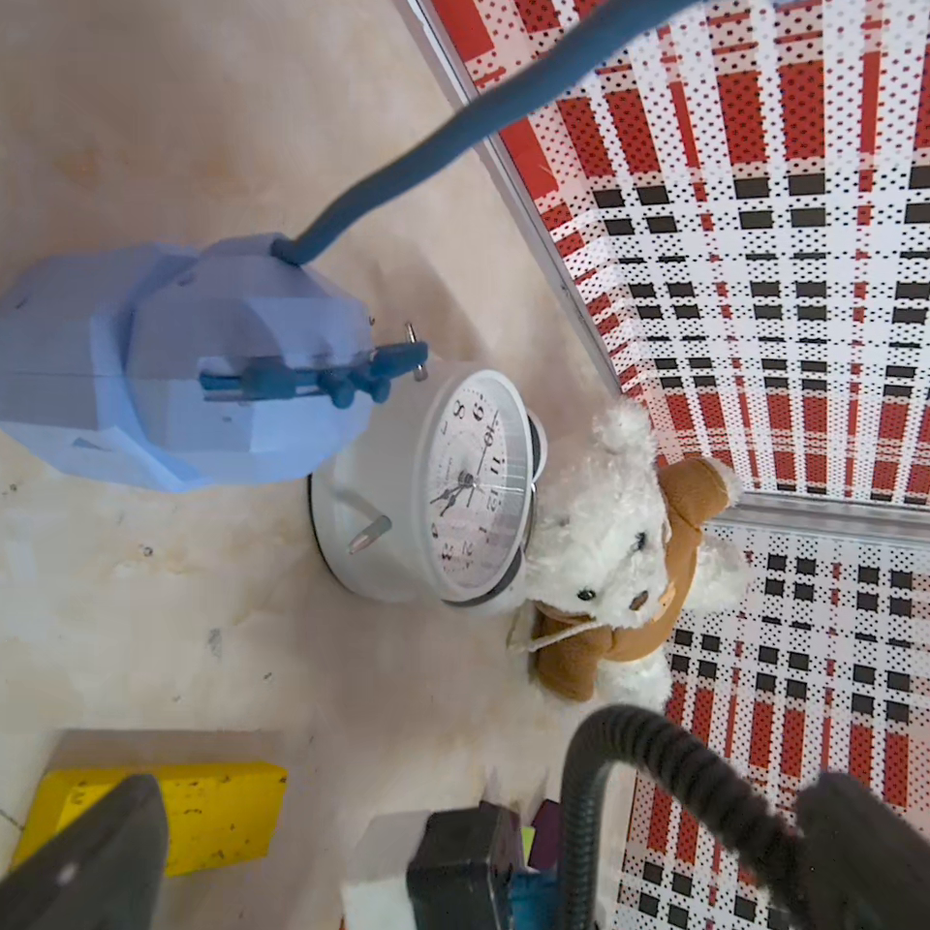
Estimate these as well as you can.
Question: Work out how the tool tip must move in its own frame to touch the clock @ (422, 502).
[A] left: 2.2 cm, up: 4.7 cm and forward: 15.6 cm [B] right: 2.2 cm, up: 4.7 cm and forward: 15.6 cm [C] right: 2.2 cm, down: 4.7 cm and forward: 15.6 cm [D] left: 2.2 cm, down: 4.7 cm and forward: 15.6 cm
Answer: [D]

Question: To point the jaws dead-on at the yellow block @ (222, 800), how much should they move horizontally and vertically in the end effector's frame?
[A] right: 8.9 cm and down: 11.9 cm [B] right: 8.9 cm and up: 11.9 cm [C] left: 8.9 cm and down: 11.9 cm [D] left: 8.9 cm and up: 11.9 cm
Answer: [C]

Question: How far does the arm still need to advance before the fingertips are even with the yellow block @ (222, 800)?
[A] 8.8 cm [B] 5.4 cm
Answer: [A]

